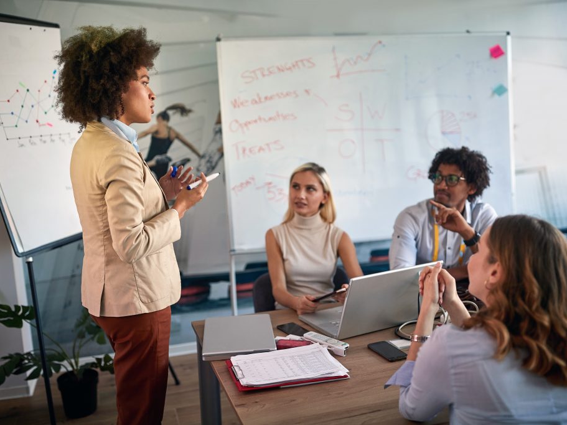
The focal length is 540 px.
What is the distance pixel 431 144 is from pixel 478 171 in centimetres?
87

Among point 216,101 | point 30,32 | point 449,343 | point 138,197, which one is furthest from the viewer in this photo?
point 216,101

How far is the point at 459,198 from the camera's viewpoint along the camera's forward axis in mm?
2557

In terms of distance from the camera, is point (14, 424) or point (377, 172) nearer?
point (14, 424)

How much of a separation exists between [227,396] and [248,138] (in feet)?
6.54

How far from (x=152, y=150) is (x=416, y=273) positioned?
80.2 inches

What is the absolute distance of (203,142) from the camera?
3269 millimetres

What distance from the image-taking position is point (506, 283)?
107cm

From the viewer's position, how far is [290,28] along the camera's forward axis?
3329 mm

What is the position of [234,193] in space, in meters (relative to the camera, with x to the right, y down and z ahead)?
(-0.28, -0.11, 3.14)

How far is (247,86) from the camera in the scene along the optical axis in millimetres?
3088

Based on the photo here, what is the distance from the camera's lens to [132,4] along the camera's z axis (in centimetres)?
308

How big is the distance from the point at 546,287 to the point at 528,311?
0.06 meters

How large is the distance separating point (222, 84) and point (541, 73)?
223 centimetres

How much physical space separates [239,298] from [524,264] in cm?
257

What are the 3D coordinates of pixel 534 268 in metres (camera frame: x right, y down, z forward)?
(0.48, 0.11, 1.05)

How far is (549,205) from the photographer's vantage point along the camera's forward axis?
3892 mm

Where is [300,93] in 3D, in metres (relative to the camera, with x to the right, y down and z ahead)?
(0.10, -0.70, 3.18)

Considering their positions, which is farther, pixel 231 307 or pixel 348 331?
pixel 231 307

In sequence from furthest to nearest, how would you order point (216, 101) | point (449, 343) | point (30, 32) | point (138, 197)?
1. point (216, 101)
2. point (30, 32)
3. point (138, 197)
4. point (449, 343)

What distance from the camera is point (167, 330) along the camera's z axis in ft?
5.76

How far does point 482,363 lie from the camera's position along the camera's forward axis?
102 cm

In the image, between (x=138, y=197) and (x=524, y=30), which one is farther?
(x=524, y=30)
